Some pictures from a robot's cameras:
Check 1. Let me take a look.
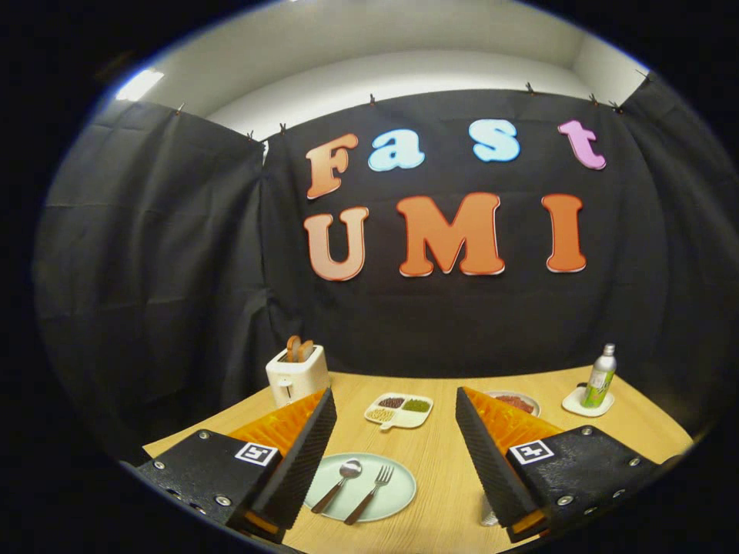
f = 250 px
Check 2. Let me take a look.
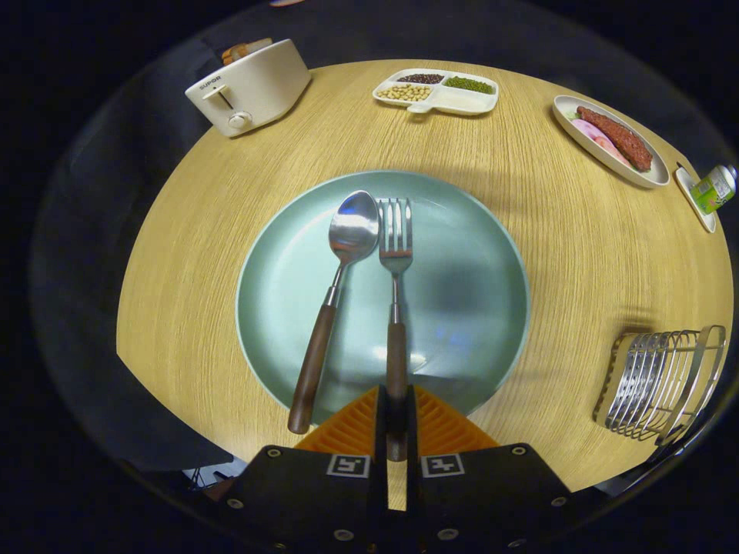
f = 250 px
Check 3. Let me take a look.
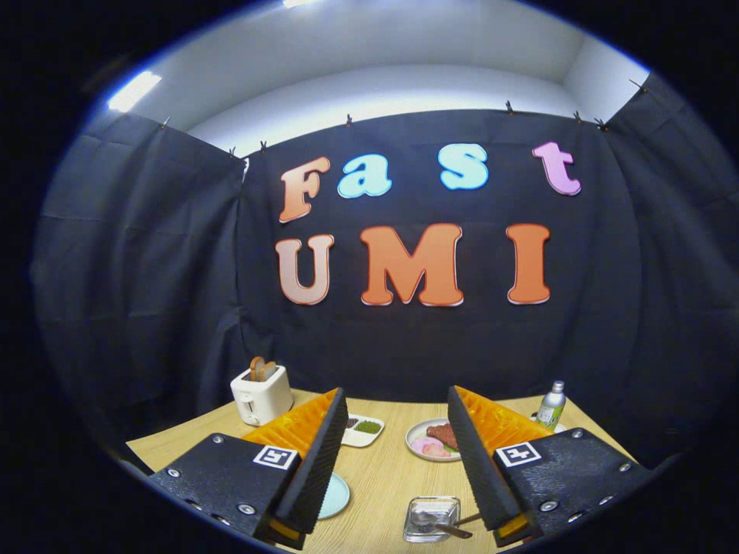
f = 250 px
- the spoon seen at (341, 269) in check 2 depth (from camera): 189 mm.
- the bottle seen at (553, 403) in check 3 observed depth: 389 mm.
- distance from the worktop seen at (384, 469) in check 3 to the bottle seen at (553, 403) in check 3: 426 mm.
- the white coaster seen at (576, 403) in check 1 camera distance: 404 mm.
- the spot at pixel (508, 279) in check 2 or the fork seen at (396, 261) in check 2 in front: The spot at pixel (508, 279) in check 2.
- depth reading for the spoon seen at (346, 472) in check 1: 327 mm.
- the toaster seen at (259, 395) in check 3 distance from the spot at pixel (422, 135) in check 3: 1232 mm.
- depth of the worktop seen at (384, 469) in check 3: 403 mm.
